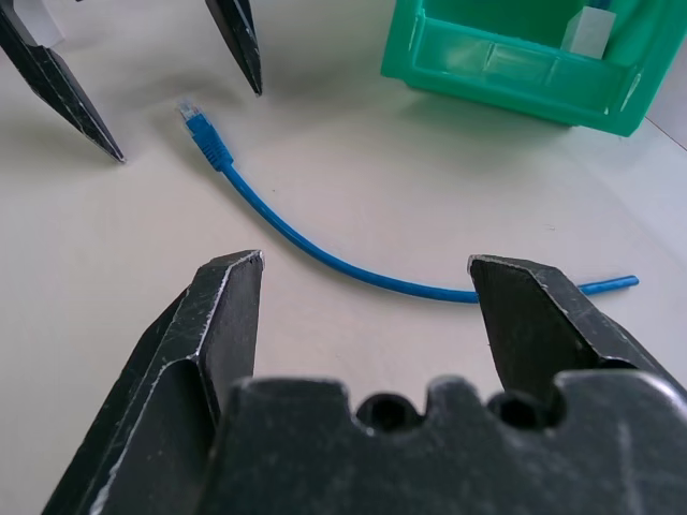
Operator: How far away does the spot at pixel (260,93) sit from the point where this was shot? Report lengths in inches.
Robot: The spot at pixel (260,93) sits about 8.4 in away.
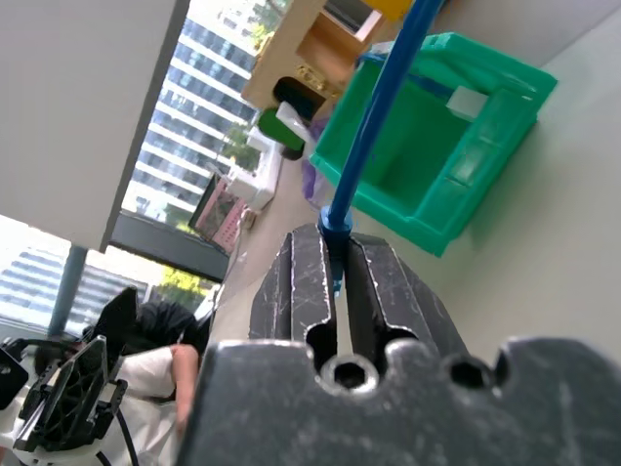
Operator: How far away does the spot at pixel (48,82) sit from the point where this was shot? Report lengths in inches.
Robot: The spot at pixel (48,82) sits about 31.8 in away.
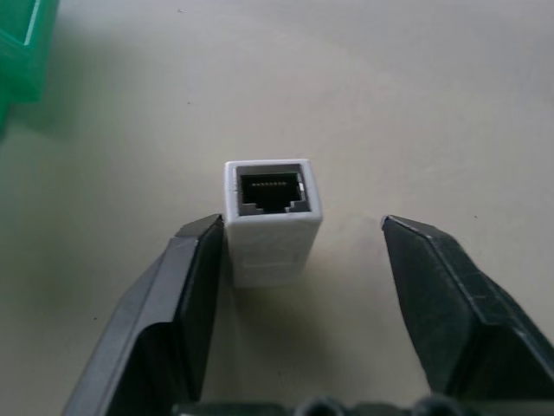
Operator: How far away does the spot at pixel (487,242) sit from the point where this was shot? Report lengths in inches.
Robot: The spot at pixel (487,242) sits about 4.6 in away.
